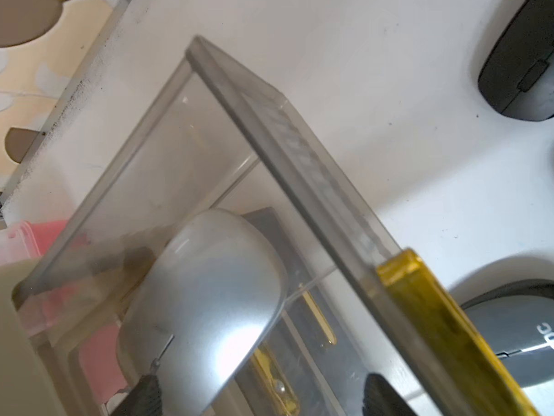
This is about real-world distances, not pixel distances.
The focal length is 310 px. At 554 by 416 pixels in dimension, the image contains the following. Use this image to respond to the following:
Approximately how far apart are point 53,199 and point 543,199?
0.593 meters

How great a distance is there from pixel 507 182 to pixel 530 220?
2.9 cm

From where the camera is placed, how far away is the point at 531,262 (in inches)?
8.99

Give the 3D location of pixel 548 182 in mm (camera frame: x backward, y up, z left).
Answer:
(-220, 15, -181)

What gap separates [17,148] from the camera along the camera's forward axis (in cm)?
47.5

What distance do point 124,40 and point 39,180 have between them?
277 millimetres

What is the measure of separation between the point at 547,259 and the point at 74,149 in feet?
1.763

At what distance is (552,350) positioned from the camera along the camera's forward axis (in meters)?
0.204

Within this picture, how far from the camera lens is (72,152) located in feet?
1.425

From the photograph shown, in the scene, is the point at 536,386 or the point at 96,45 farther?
the point at 96,45

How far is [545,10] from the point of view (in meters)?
0.197

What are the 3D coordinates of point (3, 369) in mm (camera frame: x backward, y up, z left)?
(-90, -48, 87)

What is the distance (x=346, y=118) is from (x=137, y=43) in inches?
10.49

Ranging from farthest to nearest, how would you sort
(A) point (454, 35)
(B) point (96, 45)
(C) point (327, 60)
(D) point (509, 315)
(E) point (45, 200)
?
(E) point (45, 200) > (B) point (96, 45) > (C) point (327, 60) > (A) point (454, 35) > (D) point (509, 315)

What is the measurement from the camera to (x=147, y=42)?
1.156ft

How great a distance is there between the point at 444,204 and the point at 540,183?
0.057m

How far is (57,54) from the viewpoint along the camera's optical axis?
385 millimetres

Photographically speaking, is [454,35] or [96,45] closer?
[454,35]

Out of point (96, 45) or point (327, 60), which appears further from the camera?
point (96, 45)

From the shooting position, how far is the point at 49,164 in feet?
1.520

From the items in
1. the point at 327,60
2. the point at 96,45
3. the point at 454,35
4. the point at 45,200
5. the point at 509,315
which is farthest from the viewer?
the point at 45,200

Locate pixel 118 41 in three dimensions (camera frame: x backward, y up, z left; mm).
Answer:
(-372, 190, 196)

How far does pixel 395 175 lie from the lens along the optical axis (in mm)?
258
